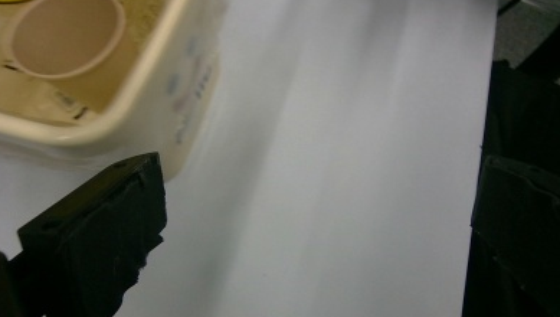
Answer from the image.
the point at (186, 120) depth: 0.236 metres.
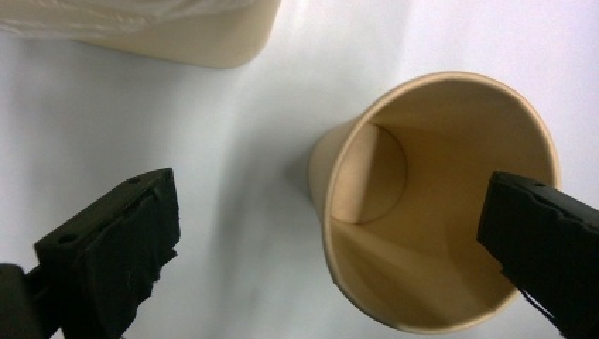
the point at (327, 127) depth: 0.160 metres.
